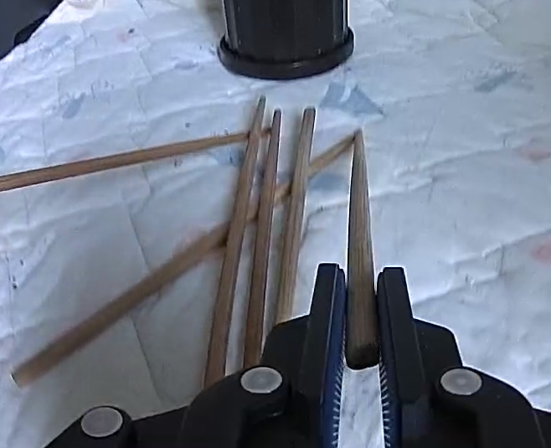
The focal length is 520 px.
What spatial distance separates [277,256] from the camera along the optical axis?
246mm

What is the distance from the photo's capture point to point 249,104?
360 mm

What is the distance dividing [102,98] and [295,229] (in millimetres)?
227

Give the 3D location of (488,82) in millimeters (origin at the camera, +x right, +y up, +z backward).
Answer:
(160, 105, -354)

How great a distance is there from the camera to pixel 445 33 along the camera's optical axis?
1.391 feet

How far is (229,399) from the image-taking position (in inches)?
3.14

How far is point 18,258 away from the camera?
261mm

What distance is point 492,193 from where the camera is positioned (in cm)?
26.2

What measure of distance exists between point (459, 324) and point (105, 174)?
22.5 centimetres

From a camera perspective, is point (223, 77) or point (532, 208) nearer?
point (532, 208)

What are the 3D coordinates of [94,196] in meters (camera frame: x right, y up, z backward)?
(-0.109, 0.013, -0.295)

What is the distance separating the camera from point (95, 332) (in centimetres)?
22.1

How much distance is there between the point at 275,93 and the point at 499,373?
25.7 cm

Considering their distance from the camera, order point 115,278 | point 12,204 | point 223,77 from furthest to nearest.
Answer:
1. point 223,77
2. point 12,204
3. point 115,278

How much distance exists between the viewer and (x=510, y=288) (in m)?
0.212

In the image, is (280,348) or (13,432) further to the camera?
(13,432)

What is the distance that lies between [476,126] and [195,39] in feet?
0.915

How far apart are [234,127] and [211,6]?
25.6 centimetres

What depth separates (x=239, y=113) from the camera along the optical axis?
35.2 cm

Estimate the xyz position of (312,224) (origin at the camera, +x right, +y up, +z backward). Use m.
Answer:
(0.019, 0.000, -0.261)

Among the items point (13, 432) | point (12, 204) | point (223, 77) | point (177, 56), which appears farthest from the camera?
point (177, 56)

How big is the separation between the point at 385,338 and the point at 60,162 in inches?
11.43
